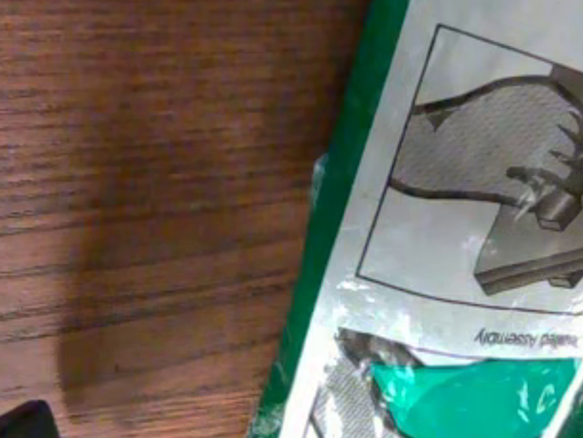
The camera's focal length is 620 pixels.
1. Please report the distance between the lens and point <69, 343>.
10.7 centimeters
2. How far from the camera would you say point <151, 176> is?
10.0 centimeters
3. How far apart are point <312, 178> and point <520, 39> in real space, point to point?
4.0 centimeters
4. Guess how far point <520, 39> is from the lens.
8.5 centimeters
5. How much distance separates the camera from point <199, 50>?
9.5 centimeters
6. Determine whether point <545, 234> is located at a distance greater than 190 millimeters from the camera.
no
